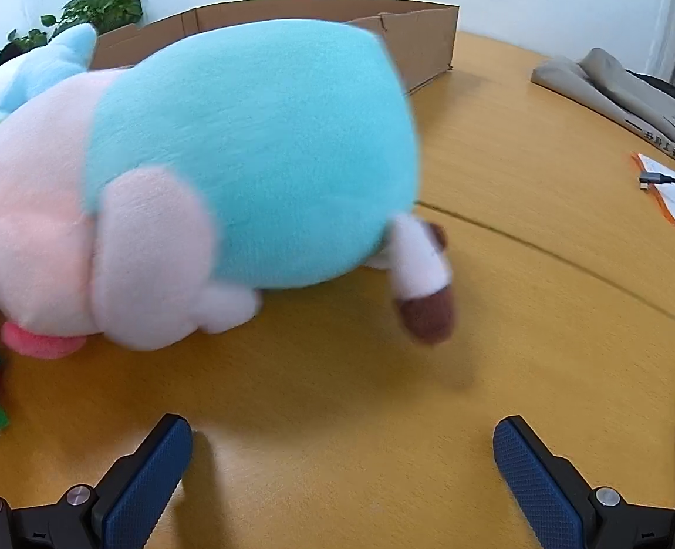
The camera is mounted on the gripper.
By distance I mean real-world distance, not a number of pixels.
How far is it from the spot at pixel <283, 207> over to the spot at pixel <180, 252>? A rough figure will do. 3 centimeters
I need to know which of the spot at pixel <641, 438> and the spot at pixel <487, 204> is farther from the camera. the spot at pixel <487, 204>
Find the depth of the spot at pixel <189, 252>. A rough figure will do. 8 centimeters
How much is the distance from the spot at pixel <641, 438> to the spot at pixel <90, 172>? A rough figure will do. 21 centimeters
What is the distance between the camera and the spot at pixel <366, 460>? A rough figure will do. 10 centimeters
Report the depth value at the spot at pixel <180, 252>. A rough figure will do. 8 centimeters
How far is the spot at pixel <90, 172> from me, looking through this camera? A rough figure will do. 7 centimeters
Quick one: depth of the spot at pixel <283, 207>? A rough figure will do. 9 centimeters
